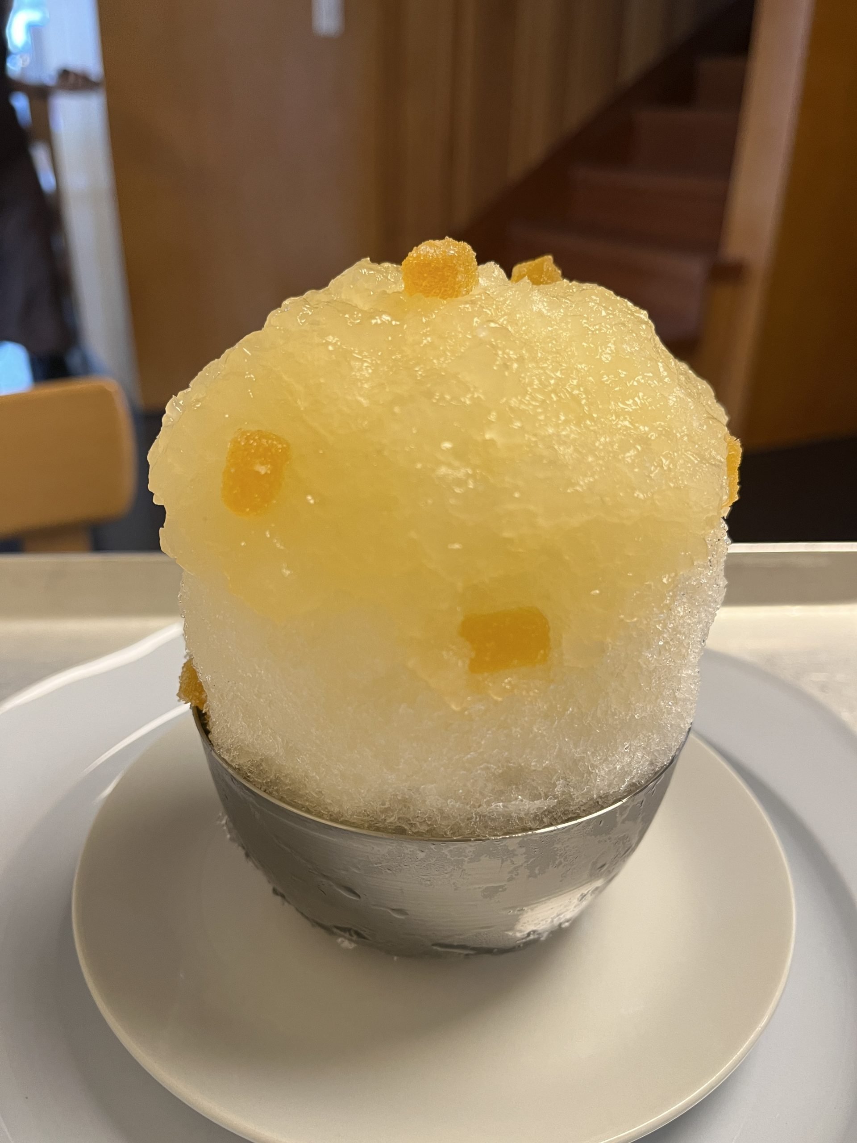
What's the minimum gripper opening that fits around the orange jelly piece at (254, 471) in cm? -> 1.2 cm.
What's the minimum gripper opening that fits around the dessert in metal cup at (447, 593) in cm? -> 11.3 cm.
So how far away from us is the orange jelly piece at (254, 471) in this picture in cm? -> 25.9 cm.
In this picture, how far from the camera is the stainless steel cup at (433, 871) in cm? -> 27.3 cm.
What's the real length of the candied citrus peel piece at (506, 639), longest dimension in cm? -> 1.8 cm.
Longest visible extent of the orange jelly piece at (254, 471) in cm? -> 1.8 cm.
